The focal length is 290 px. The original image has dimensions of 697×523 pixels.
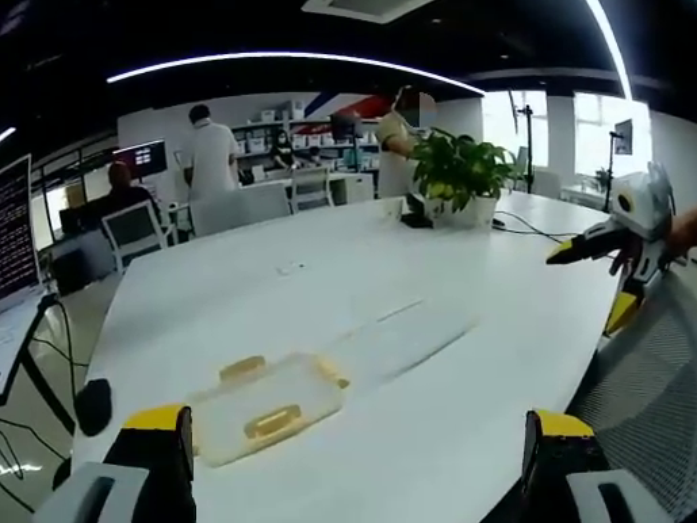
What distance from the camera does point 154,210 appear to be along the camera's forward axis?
182.1cm

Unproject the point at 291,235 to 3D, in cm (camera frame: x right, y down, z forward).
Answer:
(-18.9, -8.8, 94.0)

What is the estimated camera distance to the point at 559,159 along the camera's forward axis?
3.946m

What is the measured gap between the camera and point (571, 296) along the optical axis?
436 millimetres

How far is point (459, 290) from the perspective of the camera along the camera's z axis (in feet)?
1.640

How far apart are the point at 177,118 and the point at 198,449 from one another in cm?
631.7

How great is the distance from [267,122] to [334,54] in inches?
82.87

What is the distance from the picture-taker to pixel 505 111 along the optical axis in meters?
4.798

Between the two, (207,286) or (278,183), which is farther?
(278,183)

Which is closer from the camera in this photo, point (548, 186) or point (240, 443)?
point (240, 443)

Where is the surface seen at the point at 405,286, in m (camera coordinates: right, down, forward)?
(0.107, 0.047, 0.533)

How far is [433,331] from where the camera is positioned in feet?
1.291

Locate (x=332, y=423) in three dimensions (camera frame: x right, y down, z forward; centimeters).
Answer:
(-1.8, 16.3, 25.8)

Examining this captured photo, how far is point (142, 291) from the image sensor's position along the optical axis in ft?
1.967

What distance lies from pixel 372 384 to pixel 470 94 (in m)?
7.011

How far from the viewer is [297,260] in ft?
2.306

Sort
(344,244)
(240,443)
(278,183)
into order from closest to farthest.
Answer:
1. (240,443)
2. (344,244)
3. (278,183)

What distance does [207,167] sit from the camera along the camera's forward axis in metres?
2.242

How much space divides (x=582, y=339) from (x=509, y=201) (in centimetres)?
125.5

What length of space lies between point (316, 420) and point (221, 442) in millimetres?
106

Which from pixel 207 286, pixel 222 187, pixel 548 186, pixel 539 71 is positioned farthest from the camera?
pixel 539 71

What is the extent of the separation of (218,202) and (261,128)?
5184mm
